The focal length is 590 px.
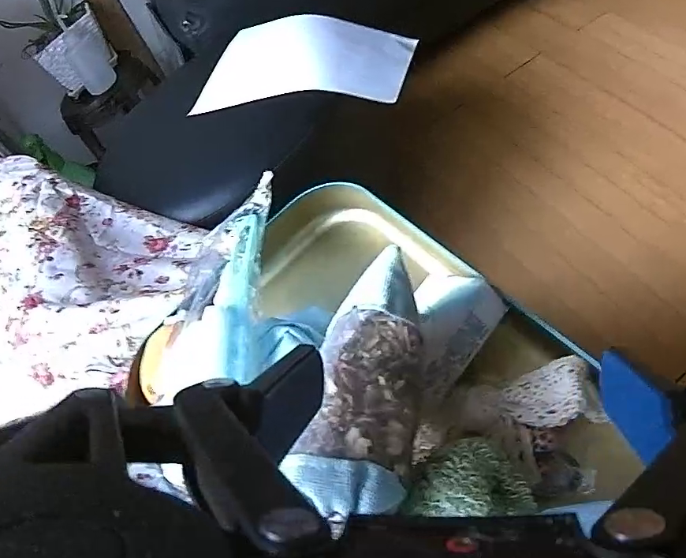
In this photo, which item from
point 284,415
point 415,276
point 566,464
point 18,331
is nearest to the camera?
point 284,415

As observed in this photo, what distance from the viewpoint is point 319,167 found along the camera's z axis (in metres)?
0.600

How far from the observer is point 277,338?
28.7 cm

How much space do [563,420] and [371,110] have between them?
0.476 meters

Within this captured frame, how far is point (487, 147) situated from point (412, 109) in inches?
6.58

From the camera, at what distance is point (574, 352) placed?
0.790ft

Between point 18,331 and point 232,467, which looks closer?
point 232,467

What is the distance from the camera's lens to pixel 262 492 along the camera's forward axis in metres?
0.073

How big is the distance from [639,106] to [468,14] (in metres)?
0.364

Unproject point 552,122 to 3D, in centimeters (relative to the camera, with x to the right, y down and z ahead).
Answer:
(30.8, -23.2, 81.6)

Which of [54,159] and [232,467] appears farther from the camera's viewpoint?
[54,159]

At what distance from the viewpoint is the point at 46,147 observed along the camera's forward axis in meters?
0.979

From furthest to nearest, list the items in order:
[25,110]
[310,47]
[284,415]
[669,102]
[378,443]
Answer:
[25,110] → [669,102] → [310,47] → [378,443] → [284,415]

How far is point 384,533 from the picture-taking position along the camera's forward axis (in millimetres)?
66

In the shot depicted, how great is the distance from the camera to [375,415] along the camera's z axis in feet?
0.673

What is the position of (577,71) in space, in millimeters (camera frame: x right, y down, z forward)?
(371, -333, 851)

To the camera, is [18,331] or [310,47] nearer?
[18,331]

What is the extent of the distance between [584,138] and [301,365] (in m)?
0.765

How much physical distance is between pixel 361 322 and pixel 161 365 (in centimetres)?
14.2

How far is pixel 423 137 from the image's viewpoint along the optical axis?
89.5cm

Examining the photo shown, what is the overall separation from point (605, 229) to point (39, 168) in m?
0.688

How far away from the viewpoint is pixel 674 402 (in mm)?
95

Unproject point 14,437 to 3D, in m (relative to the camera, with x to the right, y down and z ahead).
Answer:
(-0.056, 0.027, 0.085)
